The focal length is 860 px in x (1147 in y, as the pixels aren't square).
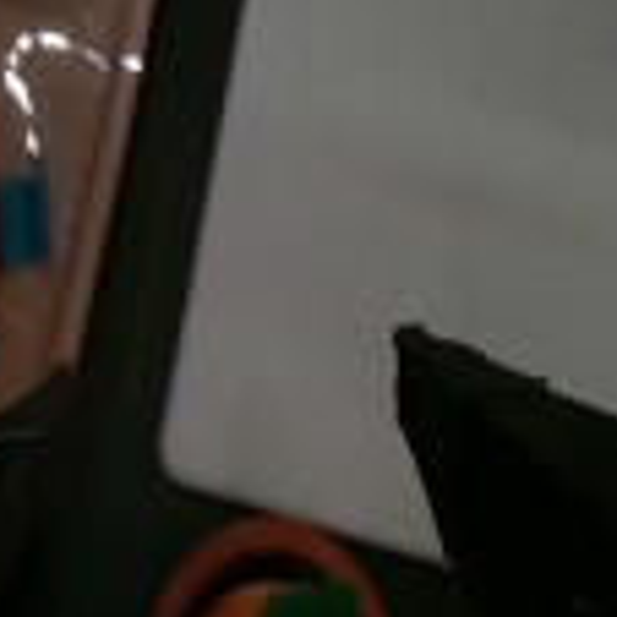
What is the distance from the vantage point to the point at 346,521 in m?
0.264

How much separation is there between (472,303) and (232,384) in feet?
0.263

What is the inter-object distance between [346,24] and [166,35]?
0.063 meters

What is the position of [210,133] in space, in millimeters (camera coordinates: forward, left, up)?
(287, 34, 44)

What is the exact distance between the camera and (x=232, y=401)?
0.268 metres

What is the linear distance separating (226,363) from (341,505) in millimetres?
48

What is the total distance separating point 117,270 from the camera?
0.274m

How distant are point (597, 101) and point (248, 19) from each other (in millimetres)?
123

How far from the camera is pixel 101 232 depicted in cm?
27.1

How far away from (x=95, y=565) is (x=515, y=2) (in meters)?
0.203

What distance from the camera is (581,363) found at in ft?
0.928

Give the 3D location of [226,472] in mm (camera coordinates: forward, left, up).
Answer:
(262, 25, -37)

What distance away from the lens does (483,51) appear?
303mm

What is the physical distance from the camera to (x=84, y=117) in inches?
11.10

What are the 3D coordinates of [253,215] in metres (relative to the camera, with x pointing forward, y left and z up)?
(0.281, 0.018, 0.023)

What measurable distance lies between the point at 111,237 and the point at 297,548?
99 mm

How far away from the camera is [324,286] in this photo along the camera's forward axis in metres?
0.279

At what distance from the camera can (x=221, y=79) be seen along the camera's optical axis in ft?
0.957
